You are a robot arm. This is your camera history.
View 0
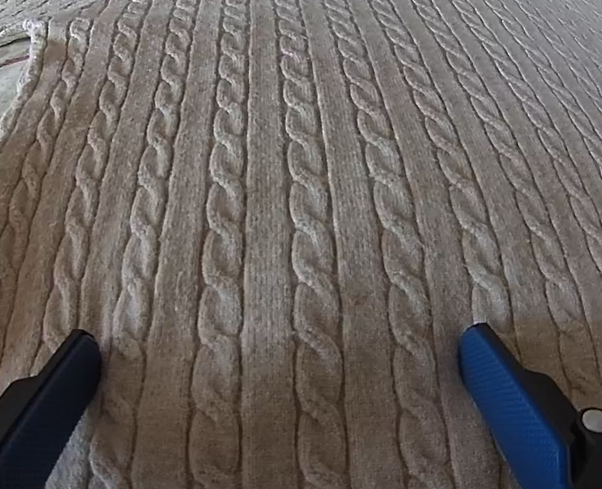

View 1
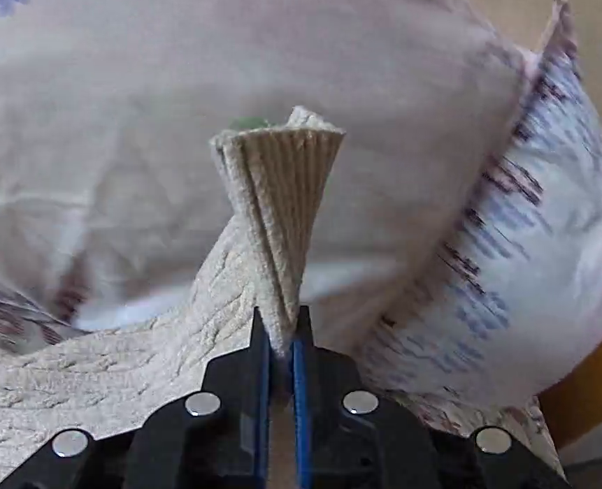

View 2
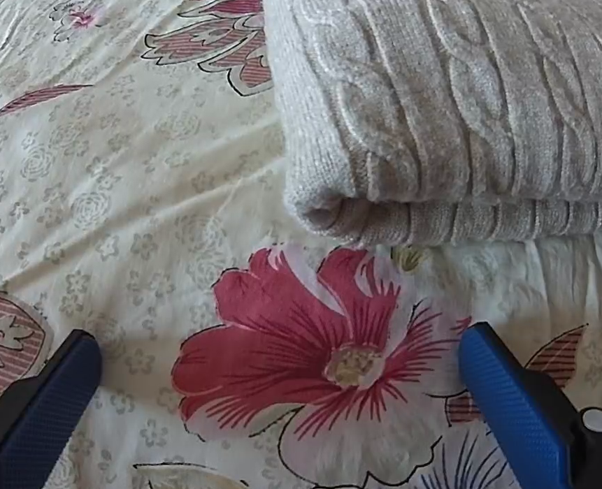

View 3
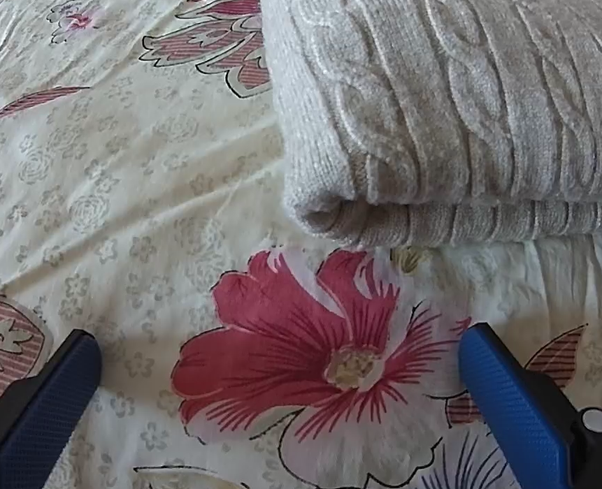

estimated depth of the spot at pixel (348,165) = 84 millimeters
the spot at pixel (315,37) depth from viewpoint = 91 millimeters
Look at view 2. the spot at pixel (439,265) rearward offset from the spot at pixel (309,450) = 20 millimeters
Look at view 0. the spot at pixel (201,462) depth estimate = 90 millimeters
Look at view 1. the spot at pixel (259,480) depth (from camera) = 64 millimeters
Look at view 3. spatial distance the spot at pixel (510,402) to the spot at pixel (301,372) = 51 millimeters
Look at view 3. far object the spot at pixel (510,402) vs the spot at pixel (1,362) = The spot at pixel (1,362)
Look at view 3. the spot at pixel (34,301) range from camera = 108 millimeters
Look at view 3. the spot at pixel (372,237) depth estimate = 105 millimeters
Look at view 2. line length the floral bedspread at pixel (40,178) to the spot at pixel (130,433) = 89 millimeters
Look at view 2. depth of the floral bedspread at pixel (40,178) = 126 millimeters
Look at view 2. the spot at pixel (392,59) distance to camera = 87 millimeters
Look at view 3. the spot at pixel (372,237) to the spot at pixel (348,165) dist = 27 millimeters
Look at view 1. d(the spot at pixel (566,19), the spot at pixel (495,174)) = 155 millimeters
